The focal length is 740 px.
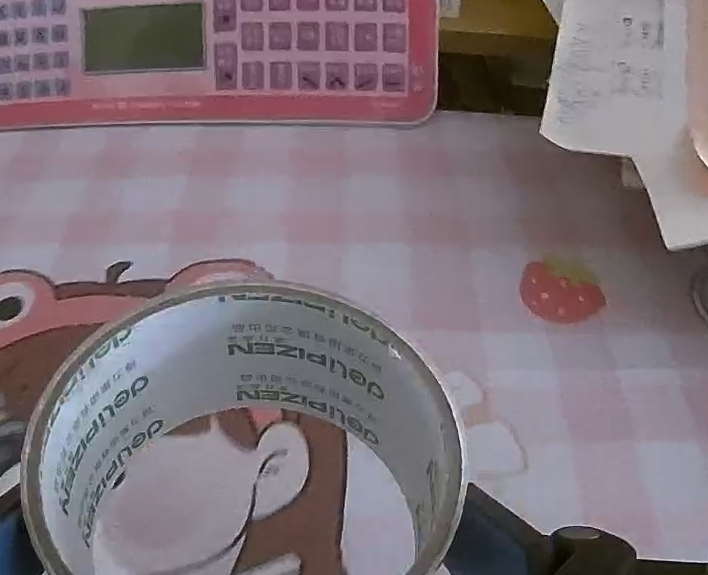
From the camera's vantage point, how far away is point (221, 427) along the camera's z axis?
25.4 centimetres

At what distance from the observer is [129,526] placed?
0.733ft

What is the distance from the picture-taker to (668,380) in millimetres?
272

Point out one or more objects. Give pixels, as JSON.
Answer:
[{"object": "clear tape roll", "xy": [244, 502]}]

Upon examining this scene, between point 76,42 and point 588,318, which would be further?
point 76,42

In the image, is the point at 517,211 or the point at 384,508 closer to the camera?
the point at 384,508

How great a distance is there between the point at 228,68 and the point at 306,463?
0.230 m

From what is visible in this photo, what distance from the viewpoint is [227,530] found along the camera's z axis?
0.225m

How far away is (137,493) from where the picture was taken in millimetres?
233

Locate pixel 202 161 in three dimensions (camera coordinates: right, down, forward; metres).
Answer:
(-0.076, -0.064, 0.370)

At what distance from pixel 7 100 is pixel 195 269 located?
182 millimetres

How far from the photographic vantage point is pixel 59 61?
38.1 centimetres

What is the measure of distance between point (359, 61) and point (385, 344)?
0.918 feet

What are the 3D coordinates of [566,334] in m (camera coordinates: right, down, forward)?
(0.085, 0.018, 0.289)

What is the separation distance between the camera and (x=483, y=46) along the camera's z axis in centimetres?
40.5

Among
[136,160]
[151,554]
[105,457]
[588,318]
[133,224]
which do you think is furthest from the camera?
[136,160]

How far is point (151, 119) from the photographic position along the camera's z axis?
39.2cm

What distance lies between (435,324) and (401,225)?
6.2 centimetres
